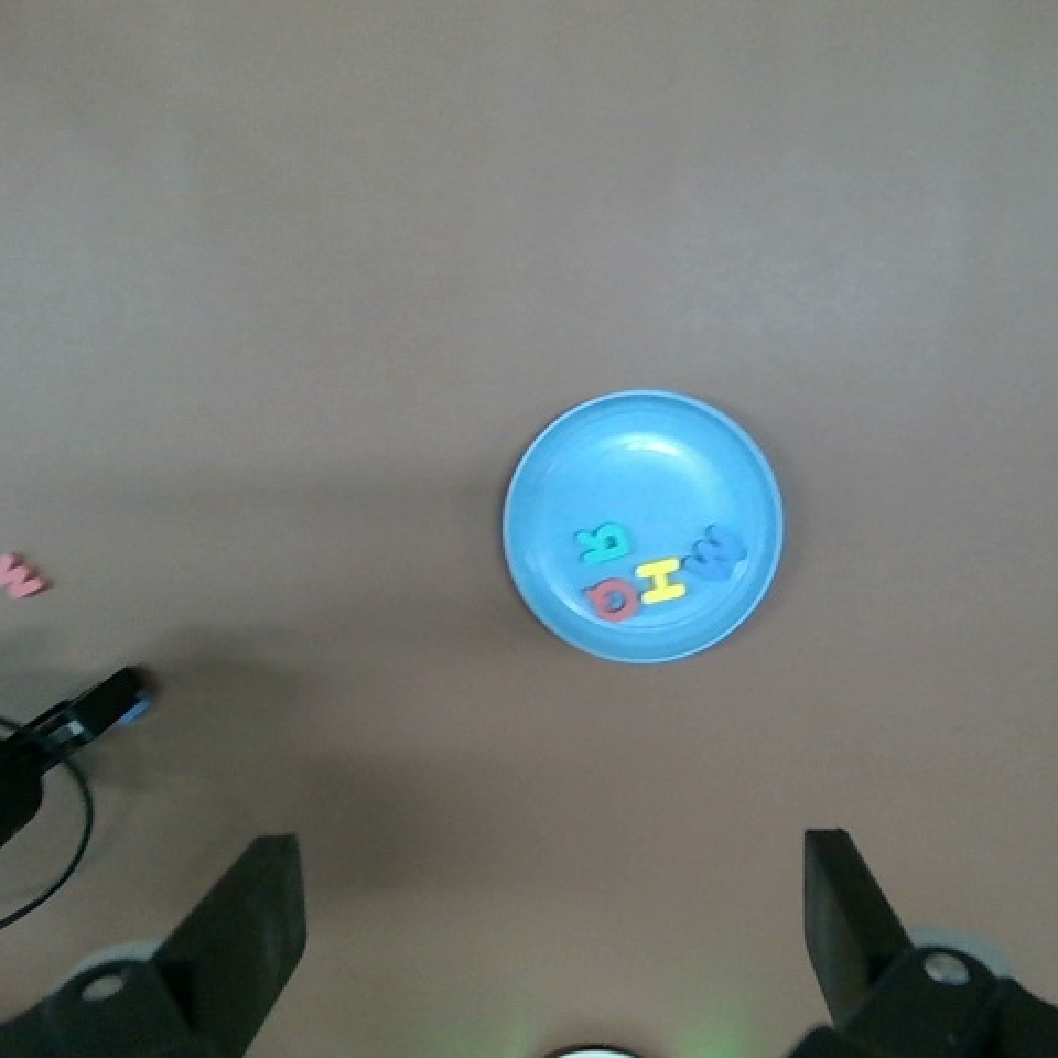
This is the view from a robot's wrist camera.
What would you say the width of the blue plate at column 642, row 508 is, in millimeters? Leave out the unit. 198
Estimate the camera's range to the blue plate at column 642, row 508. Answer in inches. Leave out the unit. 24.5
